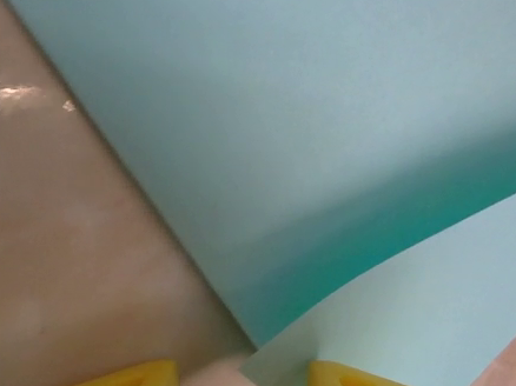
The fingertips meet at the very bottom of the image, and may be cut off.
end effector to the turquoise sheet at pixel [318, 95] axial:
0.027m.
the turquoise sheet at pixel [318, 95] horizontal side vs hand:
Right.
